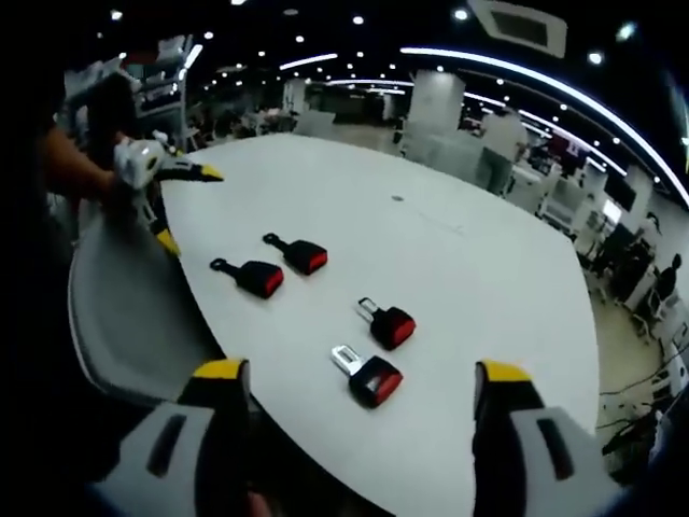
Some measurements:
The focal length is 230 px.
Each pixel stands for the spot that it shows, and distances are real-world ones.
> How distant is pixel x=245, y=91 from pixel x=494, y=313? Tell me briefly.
597.7 cm
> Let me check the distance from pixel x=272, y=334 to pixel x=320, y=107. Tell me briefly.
Best guess: 584.1 cm.
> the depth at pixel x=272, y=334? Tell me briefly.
It's roughly 28.4 cm from the lens.
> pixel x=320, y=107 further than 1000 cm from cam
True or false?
False.
